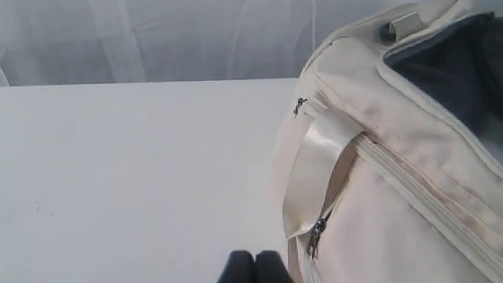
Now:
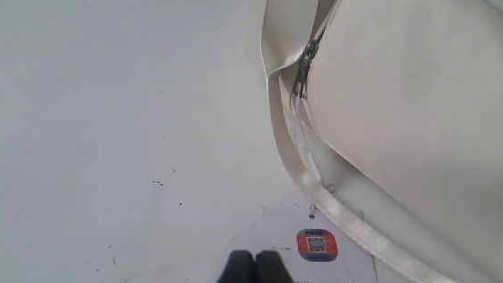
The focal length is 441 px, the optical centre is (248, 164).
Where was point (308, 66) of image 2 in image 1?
[318, 237]
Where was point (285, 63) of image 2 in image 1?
[301, 229]
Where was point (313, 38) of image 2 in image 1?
[322, 217]
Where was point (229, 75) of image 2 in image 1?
[256, 210]
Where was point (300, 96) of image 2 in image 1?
[312, 256]
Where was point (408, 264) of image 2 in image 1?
out of view
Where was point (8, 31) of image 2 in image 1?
[77, 163]
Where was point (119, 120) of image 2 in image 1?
[167, 256]
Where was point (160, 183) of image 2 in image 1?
out of view
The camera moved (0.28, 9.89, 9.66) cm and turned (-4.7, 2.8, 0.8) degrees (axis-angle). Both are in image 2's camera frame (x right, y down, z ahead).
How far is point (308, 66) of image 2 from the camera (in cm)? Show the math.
Match in image 1: (318, 237)
Lens distortion: small
Corrected for the turn = (318, 237) rotated by (4.7, -2.8, -0.8) degrees = (296, 199)
Disparity in y = 199 - 66 = 133 px
Pixels from centre = 199 - 164 = 35 px
Depth = (focal length · move down - pixels from centre · move ahead) / disparity = (441 · 9.89 - 35 · 9.66) / 133 = (4361.49 - 338.1) / 133 = 4023.39 / 133 = 30.3 cm
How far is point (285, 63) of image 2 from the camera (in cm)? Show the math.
Match in image 1: (301, 229)
Lens distortion: small
Corrected for the turn = (301, 229) rotated by (4.7, -2.8, -0.8) degrees = (280, 192)
Disparity in y = 192 - 63 = 129 px
Pixels from centre = 192 - 164 = 28 px
Depth = (focal length · move down - pixels from centre · move ahead) / disparity = (441 · 9.89 - 28 · 9.66) / 129 = (4361.49 - 270.48) / 129 = 4091.01 / 129 = 31.7 cm
